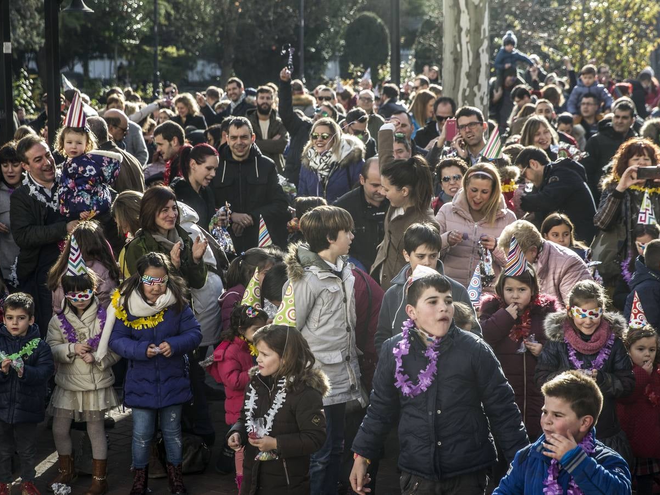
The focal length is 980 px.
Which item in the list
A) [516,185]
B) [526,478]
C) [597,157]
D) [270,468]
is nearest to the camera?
[526,478]

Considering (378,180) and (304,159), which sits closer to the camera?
(378,180)

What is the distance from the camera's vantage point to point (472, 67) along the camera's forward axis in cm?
1408

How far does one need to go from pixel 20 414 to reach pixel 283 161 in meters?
6.07

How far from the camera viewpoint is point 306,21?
43805mm

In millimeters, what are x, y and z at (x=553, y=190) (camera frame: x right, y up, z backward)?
(2001, 511, -8782)

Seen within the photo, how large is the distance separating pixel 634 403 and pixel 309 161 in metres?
4.15

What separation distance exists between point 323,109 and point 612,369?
8.19 m

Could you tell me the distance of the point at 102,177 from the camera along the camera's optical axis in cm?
767

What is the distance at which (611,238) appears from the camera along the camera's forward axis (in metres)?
8.46

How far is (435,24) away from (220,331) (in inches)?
1425

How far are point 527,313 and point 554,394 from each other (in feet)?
6.27

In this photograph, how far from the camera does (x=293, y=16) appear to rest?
43.2m

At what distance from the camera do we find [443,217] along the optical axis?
724cm

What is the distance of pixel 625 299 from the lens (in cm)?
800

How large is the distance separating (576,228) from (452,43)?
5.76 meters

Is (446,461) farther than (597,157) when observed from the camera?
No

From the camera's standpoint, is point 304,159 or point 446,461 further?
point 304,159

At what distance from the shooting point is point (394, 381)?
4.89 meters

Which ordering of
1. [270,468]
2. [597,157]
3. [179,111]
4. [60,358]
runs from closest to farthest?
[270,468] → [60,358] → [597,157] → [179,111]

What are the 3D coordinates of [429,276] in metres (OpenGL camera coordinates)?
(0.49, -0.15, -4.86)

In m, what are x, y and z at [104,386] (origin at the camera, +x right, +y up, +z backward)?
(-1.53, -0.95, -6.64)

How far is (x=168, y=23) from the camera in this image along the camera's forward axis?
42.9m
